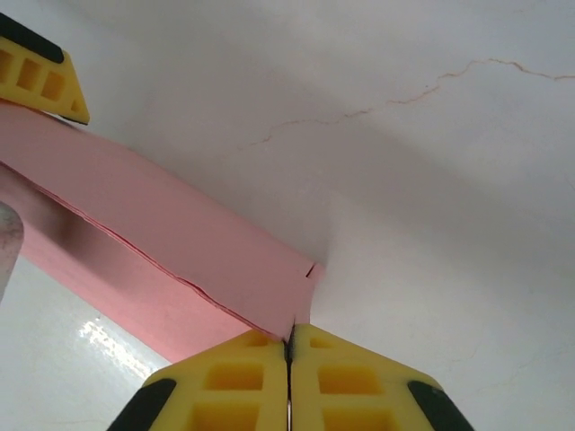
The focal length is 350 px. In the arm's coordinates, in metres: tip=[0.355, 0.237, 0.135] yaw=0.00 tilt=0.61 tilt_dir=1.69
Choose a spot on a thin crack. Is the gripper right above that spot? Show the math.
Thin crack: at (431, 90)
Going straight down, the gripper lands at: (306, 298)
Gap right in the image ≈ 0.080 m
Gap up in the image ≈ 0.128 m
Image right, in the arm's axes = (cos(yaw), sin(yaw)) = (cos(0.00), sin(0.00)) = (1.000, 0.000)
Image up, in the arm's axes = (-sin(yaw), cos(yaw)) = (0.000, 1.000)
Move = gap right × image right + gap up × image up = 0.080 × (1.000, 0.000) + 0.128 × (0.000, 1.000) = (0.080, 0.128) m
Goal = tip + move = (0.355, 0.237) + (0.080, 0.128) = (0.435, 0.365) m
Length of the move = √(0.080² + 0.128²) = 0.151 m
Lined up (within 0.02 m)? 0.151 ≥ 0.02, so no
